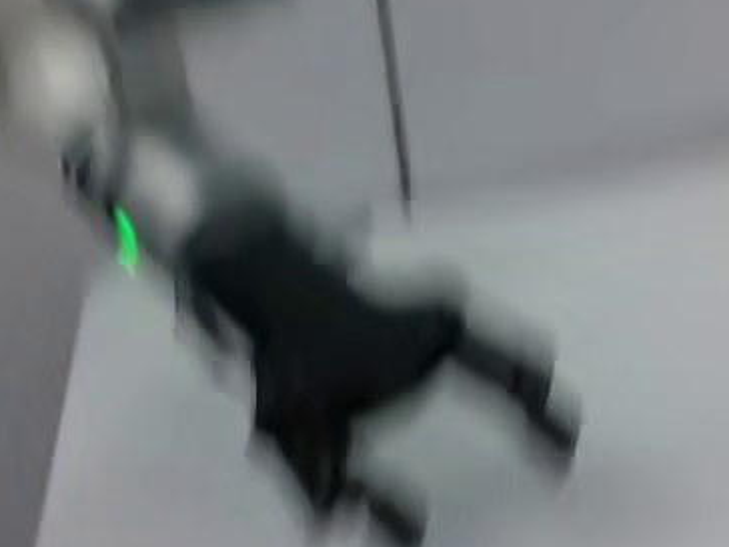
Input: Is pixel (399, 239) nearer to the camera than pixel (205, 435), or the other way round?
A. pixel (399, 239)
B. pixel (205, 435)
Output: B
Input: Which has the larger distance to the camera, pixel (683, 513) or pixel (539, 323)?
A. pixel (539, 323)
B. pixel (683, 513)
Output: A
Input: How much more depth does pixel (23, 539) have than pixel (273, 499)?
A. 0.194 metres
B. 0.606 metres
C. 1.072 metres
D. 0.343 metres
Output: D
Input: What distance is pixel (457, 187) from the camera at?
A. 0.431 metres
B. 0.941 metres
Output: B
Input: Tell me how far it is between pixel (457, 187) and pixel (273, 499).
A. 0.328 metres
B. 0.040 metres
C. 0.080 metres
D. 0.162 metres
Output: A
